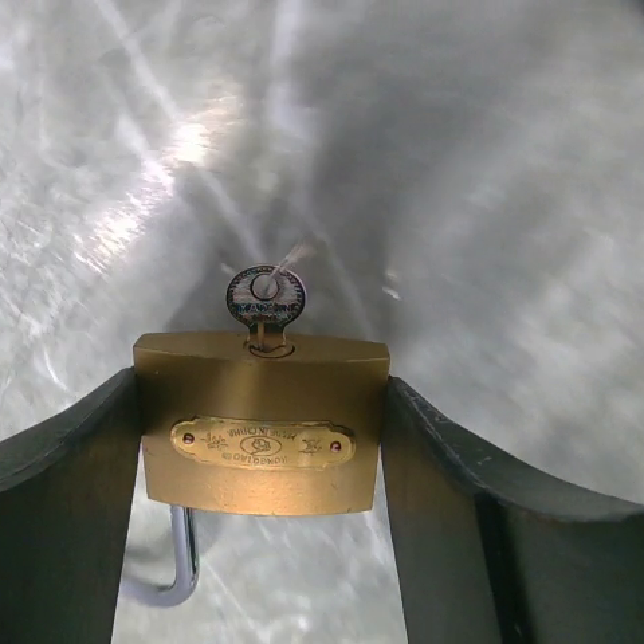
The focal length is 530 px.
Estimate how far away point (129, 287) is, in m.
0.163
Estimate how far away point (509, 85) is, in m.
0.141
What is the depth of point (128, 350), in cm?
17.1
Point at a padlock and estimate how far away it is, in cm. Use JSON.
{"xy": [262, 416], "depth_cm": 13.7}
